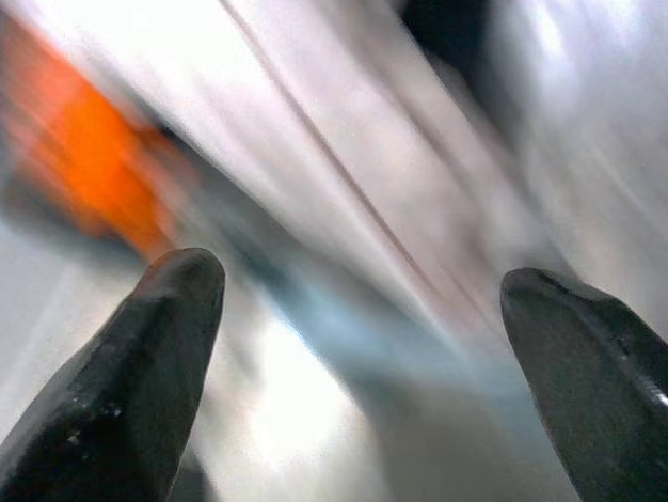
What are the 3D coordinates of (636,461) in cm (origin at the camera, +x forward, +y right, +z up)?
(6.2, 4.4, -3.0)

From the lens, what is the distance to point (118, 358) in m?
0.061

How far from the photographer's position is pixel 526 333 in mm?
93

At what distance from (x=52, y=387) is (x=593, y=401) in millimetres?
81

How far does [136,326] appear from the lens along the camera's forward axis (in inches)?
2.59

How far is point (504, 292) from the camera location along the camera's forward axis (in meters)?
0.102

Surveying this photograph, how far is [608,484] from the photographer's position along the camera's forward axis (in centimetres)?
6.8

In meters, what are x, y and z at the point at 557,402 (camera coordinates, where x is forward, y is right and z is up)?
(0.079, 0.041, -0.028)

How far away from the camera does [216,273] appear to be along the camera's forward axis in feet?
0.327

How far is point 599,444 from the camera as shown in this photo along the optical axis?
0.221ft

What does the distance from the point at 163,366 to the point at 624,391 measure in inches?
2.68

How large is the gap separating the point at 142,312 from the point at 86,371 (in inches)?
0.46

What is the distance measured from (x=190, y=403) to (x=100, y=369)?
2.4cm

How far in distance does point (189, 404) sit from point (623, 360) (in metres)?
0.072

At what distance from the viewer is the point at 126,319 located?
0.068 metres

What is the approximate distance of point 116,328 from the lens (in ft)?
0.218

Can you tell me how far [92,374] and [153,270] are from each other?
3.5cm

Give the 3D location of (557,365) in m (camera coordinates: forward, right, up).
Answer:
(0.079, 0.042, -0.021)
